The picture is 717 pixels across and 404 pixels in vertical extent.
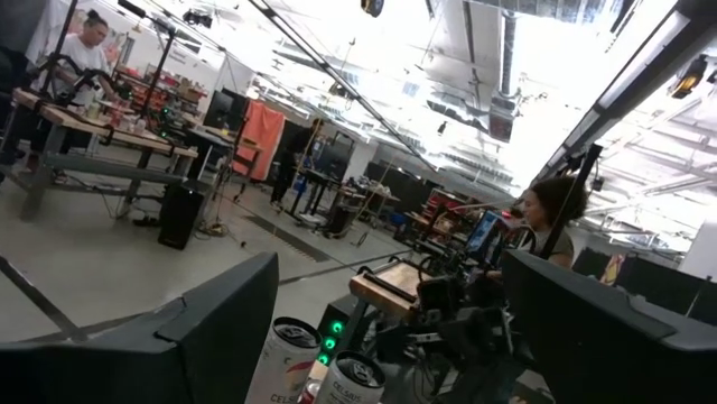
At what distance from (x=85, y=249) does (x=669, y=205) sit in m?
6.154

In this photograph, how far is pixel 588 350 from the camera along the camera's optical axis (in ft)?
0.239

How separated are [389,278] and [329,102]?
401.3 cm

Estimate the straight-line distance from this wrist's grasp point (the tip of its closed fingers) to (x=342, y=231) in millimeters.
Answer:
5721

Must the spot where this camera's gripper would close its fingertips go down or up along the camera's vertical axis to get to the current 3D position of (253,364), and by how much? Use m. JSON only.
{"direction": "down", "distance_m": 0.020}

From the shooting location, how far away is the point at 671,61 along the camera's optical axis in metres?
1.632

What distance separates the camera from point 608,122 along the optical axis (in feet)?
8.331

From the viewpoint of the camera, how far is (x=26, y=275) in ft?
7.050

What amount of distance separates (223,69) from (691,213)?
637.6 cm

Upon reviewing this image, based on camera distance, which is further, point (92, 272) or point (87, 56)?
point (87, 56)

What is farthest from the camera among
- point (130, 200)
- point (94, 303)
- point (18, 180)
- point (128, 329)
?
point (130, 200)

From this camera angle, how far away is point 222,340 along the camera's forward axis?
0.073m

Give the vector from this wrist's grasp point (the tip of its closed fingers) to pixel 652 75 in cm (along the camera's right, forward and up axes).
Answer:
(145.5, 169.1, 66.6)

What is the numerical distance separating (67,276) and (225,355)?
9.614 ft

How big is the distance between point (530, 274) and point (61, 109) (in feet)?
12.023

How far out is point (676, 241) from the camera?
4430 mm

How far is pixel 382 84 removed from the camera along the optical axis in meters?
5.490

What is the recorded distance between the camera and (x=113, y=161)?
127.35 inches

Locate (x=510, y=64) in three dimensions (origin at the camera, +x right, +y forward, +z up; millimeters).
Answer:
(1527, 3684, 1431)

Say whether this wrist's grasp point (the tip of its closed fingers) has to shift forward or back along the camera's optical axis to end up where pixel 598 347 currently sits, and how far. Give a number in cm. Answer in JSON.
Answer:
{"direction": "back", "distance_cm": 3.9}

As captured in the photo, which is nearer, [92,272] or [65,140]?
[92,272]

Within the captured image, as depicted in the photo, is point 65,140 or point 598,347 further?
point 65,140

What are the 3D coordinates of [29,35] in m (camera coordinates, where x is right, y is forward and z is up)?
(-3.045, 3.312, 1.557)

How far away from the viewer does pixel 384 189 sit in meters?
5.797

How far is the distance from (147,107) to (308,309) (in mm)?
2560

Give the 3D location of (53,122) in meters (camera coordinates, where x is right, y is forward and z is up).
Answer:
(-2.338, 2.728, 0.623)

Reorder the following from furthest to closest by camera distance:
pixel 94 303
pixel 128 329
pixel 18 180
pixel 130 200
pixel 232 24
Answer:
pixel 232 24 > pixel 130 200 > pixel 18 180 > pixel 94 303 > pixel 128 329
